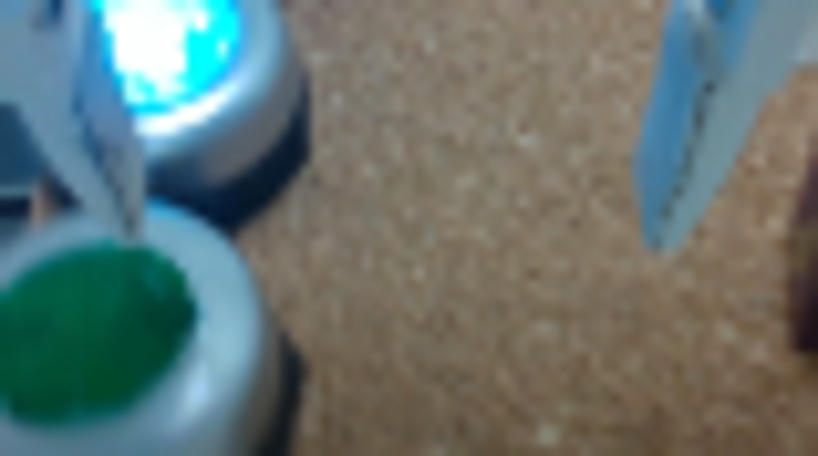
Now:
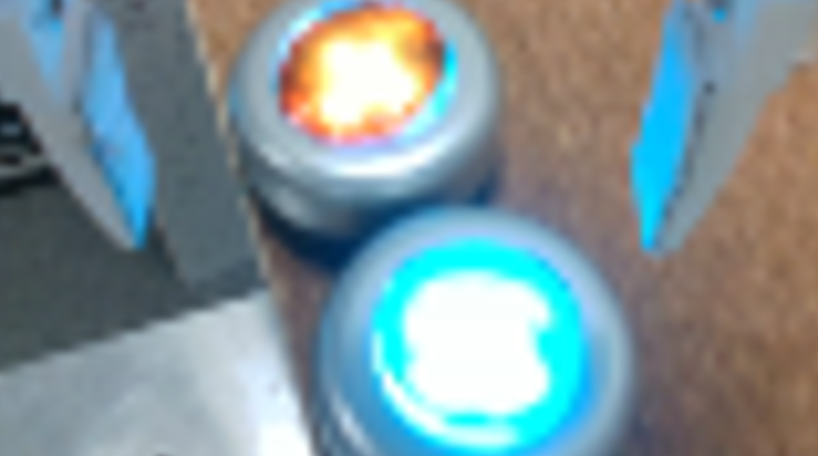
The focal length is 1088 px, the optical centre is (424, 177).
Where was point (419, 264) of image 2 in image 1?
out of view
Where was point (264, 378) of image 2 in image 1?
hidden
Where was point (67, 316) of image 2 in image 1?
hidden
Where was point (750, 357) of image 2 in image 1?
[433, 150]
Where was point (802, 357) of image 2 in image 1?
[478, 159]
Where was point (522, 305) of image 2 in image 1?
[190, 13]
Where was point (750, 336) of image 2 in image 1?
[442, 136]
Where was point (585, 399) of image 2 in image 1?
[208, 88]
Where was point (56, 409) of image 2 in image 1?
hidden
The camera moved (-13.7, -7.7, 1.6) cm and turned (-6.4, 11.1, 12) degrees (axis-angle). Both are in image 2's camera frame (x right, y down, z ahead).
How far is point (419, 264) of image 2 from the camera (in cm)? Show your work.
Same point in image 1: out of view, so can't triangulate
Depth: about 23.3 cm
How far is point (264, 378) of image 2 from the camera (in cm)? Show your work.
Same point in image 1: hidden, so can't triangulate
Depth: about 72.9 cm
